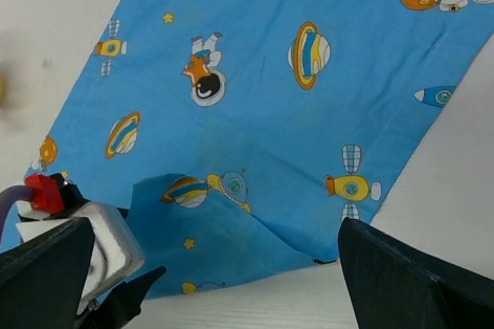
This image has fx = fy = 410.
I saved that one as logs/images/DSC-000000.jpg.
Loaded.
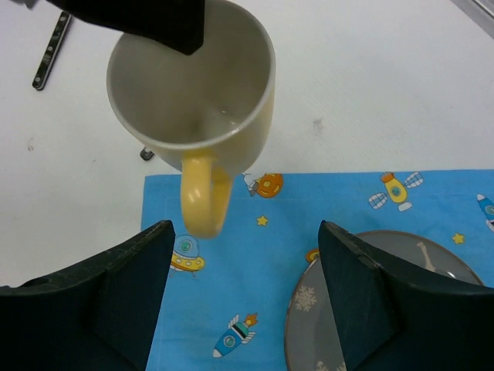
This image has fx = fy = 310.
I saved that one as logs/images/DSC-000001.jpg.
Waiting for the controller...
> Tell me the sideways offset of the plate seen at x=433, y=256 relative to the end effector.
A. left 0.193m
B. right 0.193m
B.
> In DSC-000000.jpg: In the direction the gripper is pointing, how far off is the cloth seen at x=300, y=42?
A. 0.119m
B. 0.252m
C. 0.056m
B.
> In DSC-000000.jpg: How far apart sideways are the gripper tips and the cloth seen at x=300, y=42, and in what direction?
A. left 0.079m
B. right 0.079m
B.
